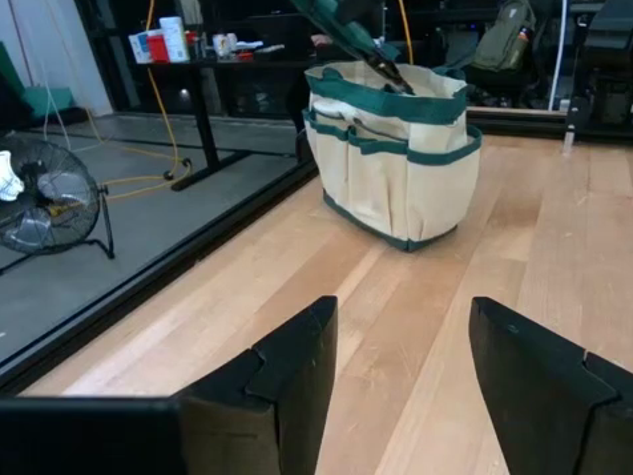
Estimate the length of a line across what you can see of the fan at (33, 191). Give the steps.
Actual size ≈ 51.7 cm
Edges: (26, 139), (42, 254)
Size in pixels = √((42 − 26)² + (254 − 139)²) = 116 px
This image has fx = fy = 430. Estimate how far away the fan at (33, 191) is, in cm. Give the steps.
Distance from the camera = focal length × actual size / size in pixels = 430 × 51.7 / 116 = 191.6 cm
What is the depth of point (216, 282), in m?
0.366
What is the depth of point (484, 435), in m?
0.229
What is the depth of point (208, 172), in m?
2.790
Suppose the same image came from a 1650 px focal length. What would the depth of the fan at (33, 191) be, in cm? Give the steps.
Distance from the camera = focal length × actual size / size in pixels = 1650 × 51.7 / 116 = 735.4 cm
